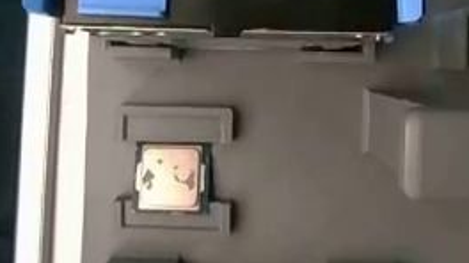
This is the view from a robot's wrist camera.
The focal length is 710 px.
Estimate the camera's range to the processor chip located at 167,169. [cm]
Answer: 35.1
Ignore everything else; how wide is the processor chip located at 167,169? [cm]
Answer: 3.4
